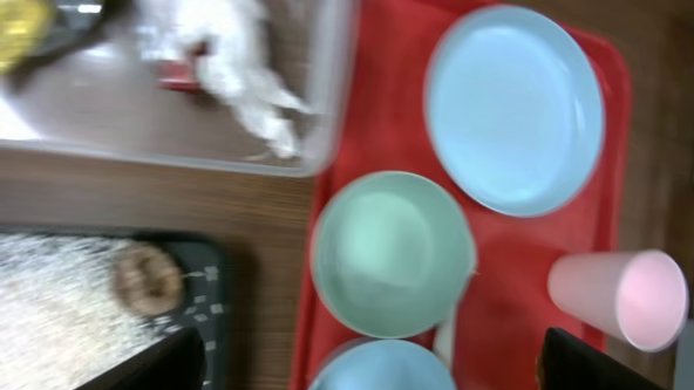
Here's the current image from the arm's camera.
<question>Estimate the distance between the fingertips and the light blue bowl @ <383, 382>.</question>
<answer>about 24.3 cm</answer>
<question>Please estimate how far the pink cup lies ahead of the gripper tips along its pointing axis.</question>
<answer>about 15.9 cm</answer>
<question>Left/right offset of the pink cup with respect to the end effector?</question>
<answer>right by 18.5 cm</answer>
